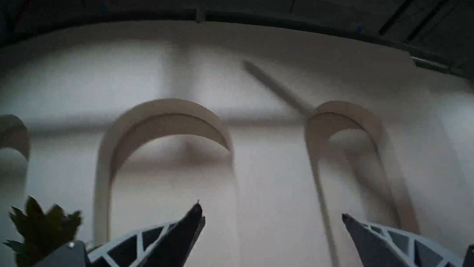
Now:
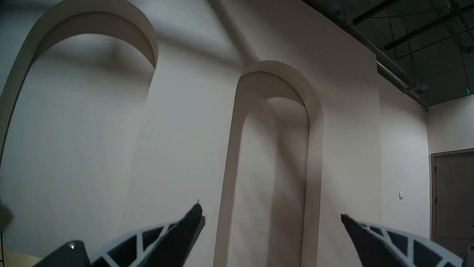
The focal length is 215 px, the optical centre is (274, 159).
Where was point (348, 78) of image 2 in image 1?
[395, 86]
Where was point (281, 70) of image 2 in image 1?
[333, 107]
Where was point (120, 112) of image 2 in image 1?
[214, 198]
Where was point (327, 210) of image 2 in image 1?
[423, 223]
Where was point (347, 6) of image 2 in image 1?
[356, 12]
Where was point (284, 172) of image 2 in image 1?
[370, 201]
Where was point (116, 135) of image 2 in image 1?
[217, 220]
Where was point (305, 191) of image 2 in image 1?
[396, 212]
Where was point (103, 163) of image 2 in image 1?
[215, 249]
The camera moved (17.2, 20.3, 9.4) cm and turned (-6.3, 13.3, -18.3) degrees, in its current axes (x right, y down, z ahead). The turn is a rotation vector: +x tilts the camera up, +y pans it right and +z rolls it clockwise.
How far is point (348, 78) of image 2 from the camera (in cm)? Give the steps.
In image 1: (395, 86)
Lens distortion: too large to triangulate
Estimated depth: about 209.4 cm
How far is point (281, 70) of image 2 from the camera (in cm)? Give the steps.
In image 1: (333, 107)
Lens distortion: small
Without the rotation = (333, 107) rotated by (6.3, -13.3, 18.3) degrees = (300, 98)
Parallax in y = 98 - 70 = 28 px
Pixels from centre = 98 - 159 = -61 px
Depth = (focal length * move down - pixels from centre * move ahead) / parallax = (215 * 20.3 - (-61) * 9.4) / 28 = (4364.5 - (-573.4)) / 28 = 4937.9 / 28 = 176.4 cm
